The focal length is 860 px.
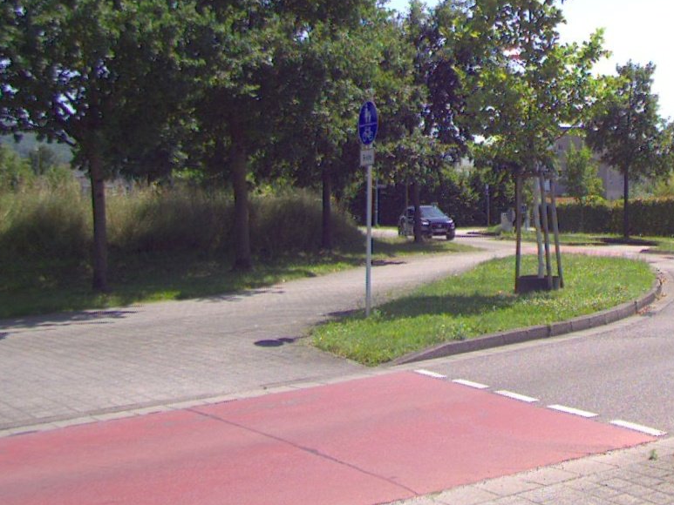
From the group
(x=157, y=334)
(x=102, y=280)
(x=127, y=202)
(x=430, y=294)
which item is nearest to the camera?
(x=157, y=334)

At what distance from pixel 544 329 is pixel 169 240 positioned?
15.6 metres

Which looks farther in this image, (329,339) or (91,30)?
(91,30)

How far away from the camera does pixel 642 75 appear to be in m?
37.8

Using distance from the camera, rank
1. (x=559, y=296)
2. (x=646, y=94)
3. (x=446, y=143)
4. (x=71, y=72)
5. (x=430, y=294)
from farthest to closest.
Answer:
1. (x=646, y=94)
2. (x=446, y=143)
3. (x=71, y=72)
4. (x=430, y=294)
5. (x=559, y=296)

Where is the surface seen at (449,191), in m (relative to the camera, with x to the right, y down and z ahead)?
(8.47, -4.44, 63.72)

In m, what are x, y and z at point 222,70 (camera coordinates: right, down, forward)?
(-2.30, -3.59, 17.88)

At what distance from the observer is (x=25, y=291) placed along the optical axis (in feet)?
58.6

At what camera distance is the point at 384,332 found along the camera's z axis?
987cm

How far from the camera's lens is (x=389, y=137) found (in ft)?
88.1

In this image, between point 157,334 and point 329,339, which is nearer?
point 329,339

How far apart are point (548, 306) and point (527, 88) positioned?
14.8 ft

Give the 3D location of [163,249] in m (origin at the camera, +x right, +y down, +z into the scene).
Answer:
(-4.56, -0.11, 23.84)

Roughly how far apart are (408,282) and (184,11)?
6.20 meters

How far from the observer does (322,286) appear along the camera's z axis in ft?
54.6

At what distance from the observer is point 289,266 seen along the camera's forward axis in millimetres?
21297

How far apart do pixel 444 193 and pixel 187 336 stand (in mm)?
54106

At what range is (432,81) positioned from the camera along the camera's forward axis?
34.9m

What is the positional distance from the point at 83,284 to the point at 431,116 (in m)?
20.5

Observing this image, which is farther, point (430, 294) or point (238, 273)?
point (238, 273)

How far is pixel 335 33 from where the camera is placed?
59.7 ft

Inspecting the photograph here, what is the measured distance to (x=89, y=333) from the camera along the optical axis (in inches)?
460

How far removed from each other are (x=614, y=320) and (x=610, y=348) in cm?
256
